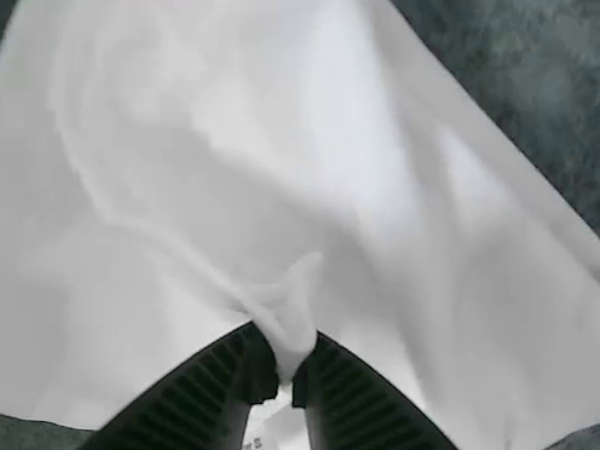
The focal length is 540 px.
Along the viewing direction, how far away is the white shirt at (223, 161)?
Maybe 5.6 in.

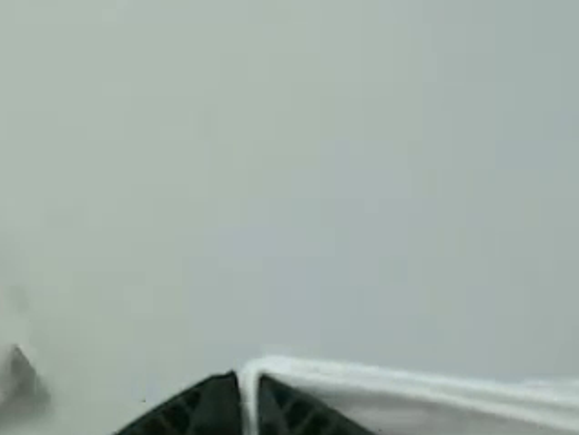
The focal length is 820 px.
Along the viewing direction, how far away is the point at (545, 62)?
Maybe 20.9 in.

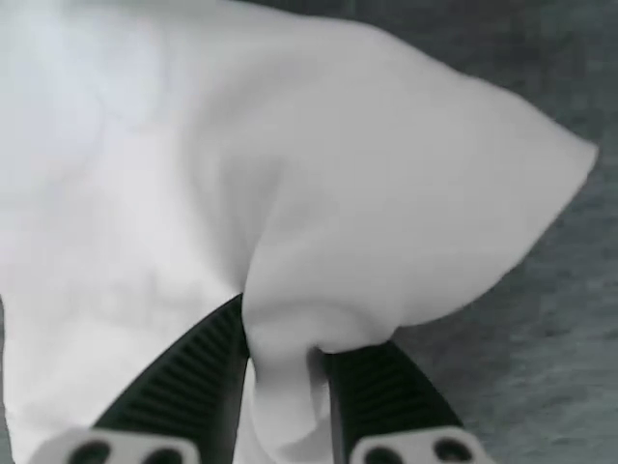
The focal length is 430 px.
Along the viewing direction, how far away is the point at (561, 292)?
Maybe 6.0 in.

